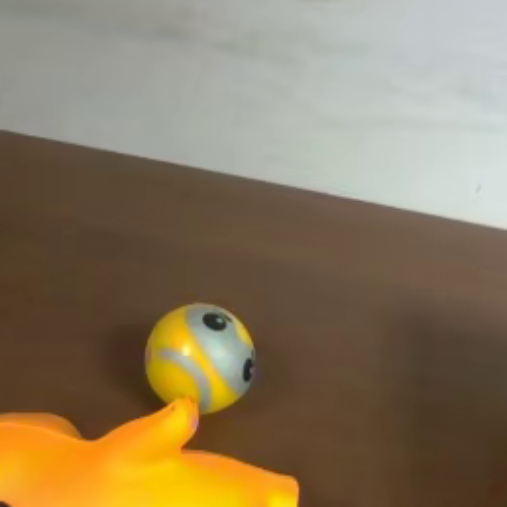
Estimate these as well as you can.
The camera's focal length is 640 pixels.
How wide must the gripper open to fit around the ball?
2.1 inches
